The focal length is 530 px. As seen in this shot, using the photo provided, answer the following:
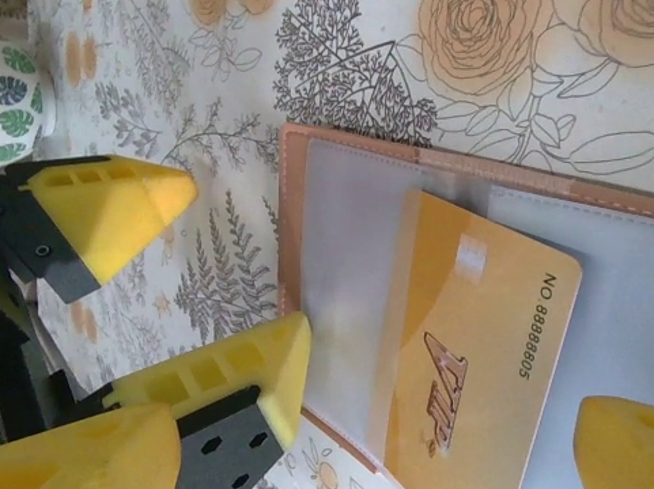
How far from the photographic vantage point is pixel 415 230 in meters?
0.149

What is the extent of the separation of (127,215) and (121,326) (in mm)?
164

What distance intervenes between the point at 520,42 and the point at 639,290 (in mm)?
62

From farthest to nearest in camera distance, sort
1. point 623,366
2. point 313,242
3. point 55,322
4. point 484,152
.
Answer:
1. point 55,322
2. point 313,242
3. point 484,152
4. point 623,366

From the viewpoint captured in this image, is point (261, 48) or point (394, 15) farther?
point (261, 48)

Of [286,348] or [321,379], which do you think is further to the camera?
[321,379]

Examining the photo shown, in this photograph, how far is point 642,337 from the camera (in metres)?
0.105

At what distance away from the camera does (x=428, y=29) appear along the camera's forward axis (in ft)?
0.458

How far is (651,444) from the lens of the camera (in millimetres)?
69

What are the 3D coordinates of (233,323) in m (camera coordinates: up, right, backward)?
(-0.036, -0.042, -0.247)

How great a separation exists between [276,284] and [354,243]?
0.054 metres

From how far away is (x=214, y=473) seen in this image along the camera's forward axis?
0.154 m

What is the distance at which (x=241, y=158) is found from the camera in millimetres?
224

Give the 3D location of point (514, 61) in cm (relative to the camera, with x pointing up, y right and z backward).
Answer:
(4.3, 4.4, -12.1)

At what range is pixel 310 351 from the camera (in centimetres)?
19.6

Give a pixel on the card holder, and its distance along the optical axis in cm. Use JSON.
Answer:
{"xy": [339, 190], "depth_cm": 17.6}

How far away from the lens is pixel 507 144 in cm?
12.5

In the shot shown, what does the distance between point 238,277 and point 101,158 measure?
0.079 m
